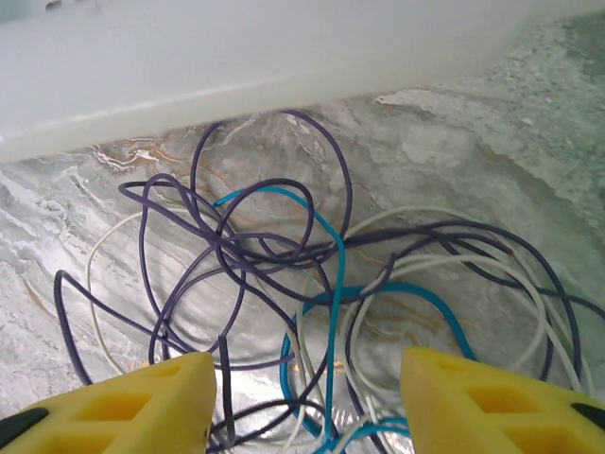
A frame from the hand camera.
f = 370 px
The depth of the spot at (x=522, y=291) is 12.4 centimeters.
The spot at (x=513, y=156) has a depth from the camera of 12.6 centimeters.
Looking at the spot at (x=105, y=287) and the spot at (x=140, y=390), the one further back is the spot at (x=105, y=287).
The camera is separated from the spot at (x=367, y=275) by 13.6 centimeters.
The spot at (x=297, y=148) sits 14.4 centimeters from the camera.
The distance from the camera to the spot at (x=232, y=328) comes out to 14.8 centimeters.
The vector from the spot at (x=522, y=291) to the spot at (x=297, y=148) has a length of 9.5 centimeters.
